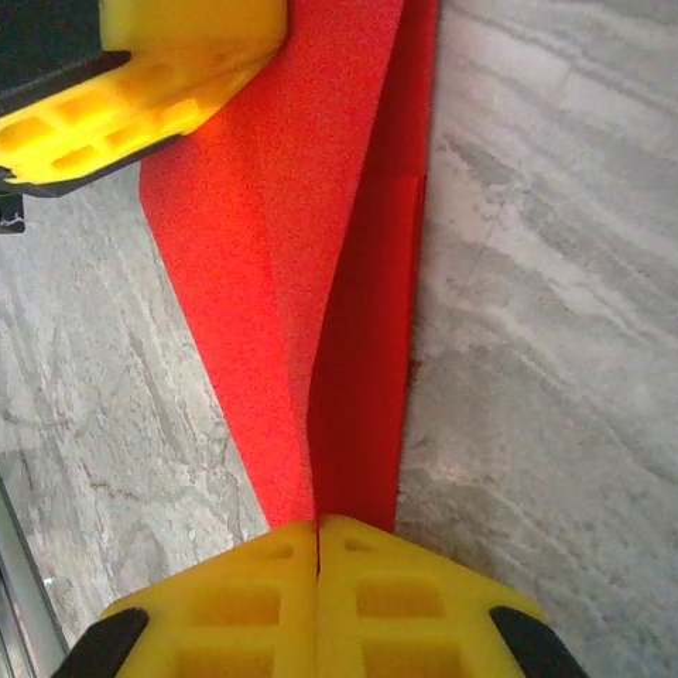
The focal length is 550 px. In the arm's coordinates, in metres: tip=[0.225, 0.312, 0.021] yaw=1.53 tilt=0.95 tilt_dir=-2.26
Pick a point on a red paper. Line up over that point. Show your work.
Red paper: at (284, 208)
Spot straight below the gripper: (350, 539)
Offset right in the picture ≈ -0.010 m
Offset up in the picture ≈ 0.062 m
Picture right, in the arm's axes = (cos(yaw), sin(yaw)) = (cos(1.53), sin(1.53)) = (0.041, 0.999)
Picture up, in the arm's axes = (-sin(yaw), cos(yaw)) = (-0.999, 0.041)
Move = offset right × picture right + offset up × picture up = -0.010 × (0.041, 0.999) + 0.062 × (-0.999, 0.041) = (-0.062, -0.007) m
Target = tip + move = (0.225, 0.312) + (-0.062, -0.007) = (0.163, 0.305) m
Distance to move = √((-0.062)² + (-0.007)²) = 0.062 m
Lined up already (within 0.02 m)? 0.062 ≥ 0.02, so no
